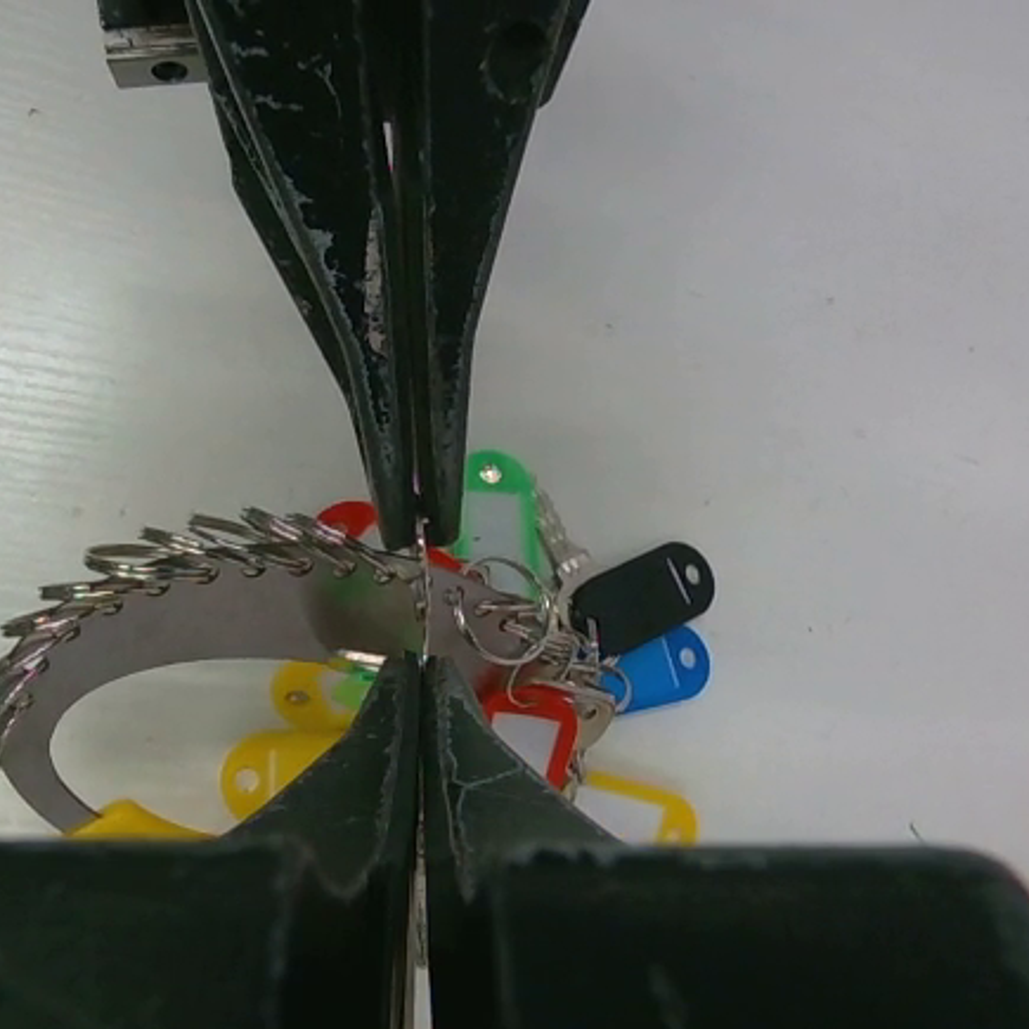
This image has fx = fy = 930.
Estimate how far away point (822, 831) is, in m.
0.263
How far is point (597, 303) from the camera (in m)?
0.261
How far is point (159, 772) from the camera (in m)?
0.212
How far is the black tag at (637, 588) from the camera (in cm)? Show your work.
True span ≈ 2.1 cm
Edge pixels: (625, 563), (661, 635)
Apparent span = sqrt((661 - 625)^2 + (635 - 563)^2) = 80 px
Depth = focal length * true span / apparent span = 930 * 2.1 / 80 = 24.4 cm
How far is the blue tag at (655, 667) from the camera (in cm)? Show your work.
True span ≈ 1.7 cm
Edge pixels: (645, 646), (673, 701)
Apparent span = sqrt((673 - 645)^2 + (701 - 646)^2) = 62 px
Depth = focal length * true span / apparent span = 930 * 1.7 / 62 = 25.5 cm
